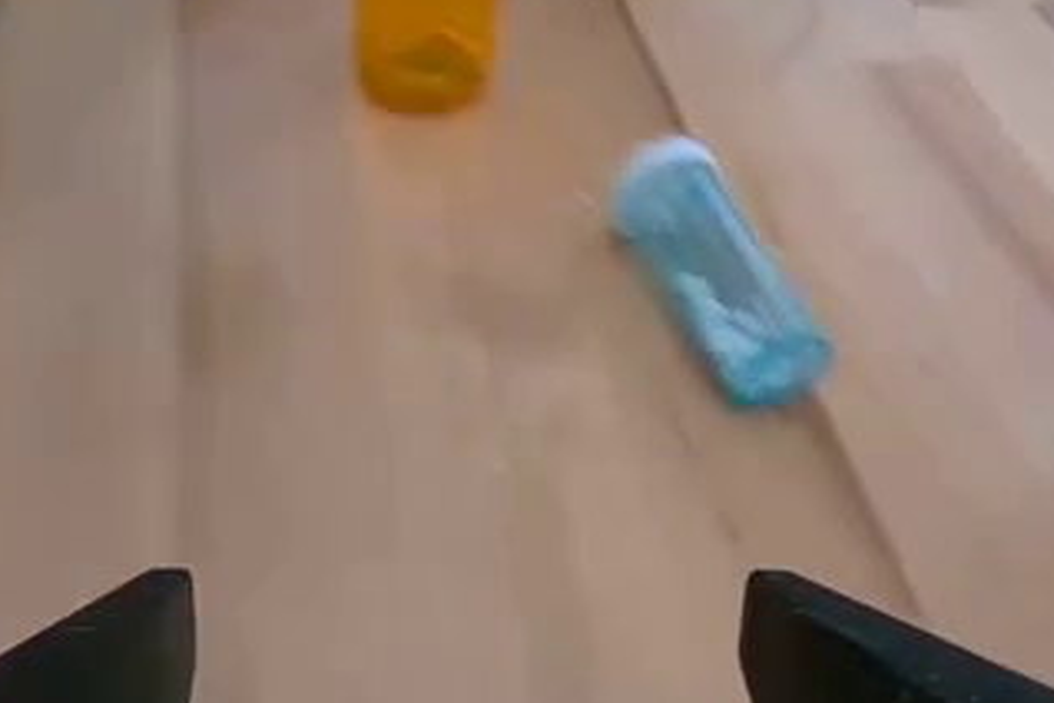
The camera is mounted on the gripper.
Suppose the image were accidentally flipped top-to-bottom. On which side of centre would the teal vial then be, left or right? -> right
Suppose the image were accidentally flipped top-to-bottom. On which side of centre would the teal vial then be, left or right? -> right
